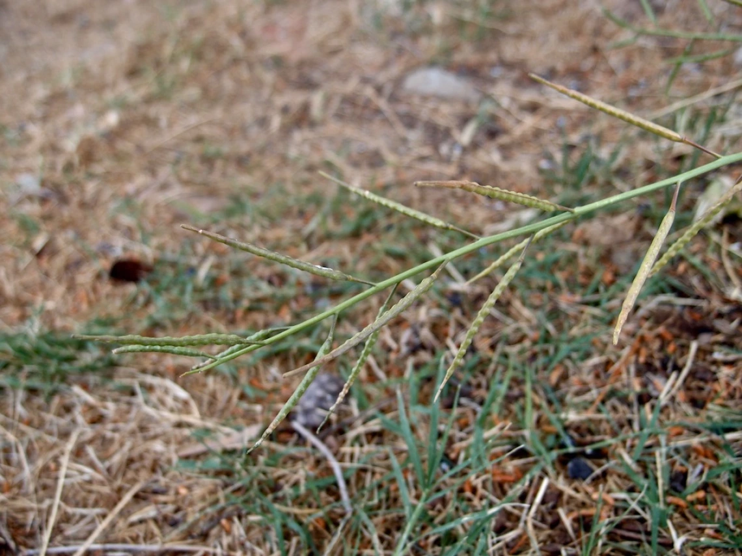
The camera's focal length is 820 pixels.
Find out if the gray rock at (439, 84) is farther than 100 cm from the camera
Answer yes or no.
No
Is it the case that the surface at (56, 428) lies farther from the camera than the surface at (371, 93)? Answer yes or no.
No
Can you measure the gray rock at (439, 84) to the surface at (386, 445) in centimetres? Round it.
24 cm
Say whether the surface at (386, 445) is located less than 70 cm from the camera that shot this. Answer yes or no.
Yes
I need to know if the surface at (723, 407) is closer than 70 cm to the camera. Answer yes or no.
Yes
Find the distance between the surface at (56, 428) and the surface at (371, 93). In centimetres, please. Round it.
26 cm
